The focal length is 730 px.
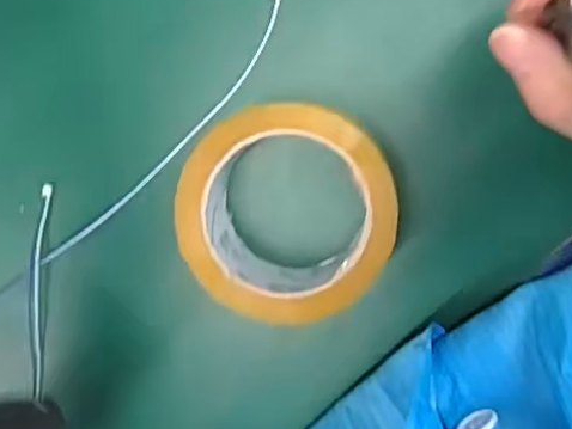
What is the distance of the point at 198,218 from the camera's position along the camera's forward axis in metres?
0.355

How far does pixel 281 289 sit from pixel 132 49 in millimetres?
177

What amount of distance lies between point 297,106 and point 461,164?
13.2 cm

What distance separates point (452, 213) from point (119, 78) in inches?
8.46

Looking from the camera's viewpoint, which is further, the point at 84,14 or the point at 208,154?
the point at 84,14

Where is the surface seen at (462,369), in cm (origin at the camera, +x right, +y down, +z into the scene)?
(8.6, 7.5, 35.8)

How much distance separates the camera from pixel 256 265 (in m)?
0.388

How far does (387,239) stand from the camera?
35.0 centimetres

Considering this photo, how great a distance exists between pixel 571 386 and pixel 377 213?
4.52 inches

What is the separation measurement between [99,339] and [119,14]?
19.2cm

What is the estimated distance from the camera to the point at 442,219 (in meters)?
0.442

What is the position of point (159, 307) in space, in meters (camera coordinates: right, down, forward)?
(-0.075, 0.055, 0.462)

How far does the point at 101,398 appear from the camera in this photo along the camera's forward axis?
0.457 meters

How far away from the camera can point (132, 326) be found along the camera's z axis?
0.461 m

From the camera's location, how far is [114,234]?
1.496 ft

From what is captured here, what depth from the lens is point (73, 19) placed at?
0.430 meters

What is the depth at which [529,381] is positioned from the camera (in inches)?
13.05

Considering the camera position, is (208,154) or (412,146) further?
(412,146)

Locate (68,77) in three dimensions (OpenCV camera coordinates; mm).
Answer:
(-124, -80, 435)

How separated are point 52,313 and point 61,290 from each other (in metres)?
0.013

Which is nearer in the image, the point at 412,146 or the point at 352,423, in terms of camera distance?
the point at 352,423
